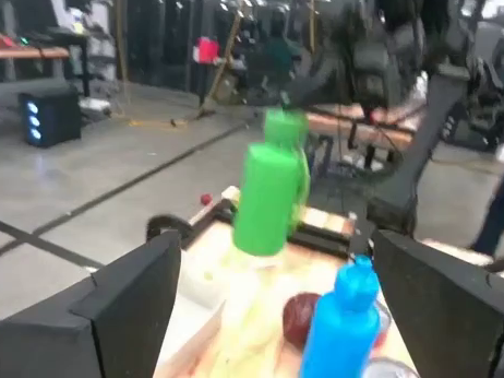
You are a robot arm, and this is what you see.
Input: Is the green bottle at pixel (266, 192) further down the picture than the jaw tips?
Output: No.
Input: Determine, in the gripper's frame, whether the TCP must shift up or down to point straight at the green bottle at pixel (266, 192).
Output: Go down.
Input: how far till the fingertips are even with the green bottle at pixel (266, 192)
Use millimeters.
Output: Close to 298 millimeters.
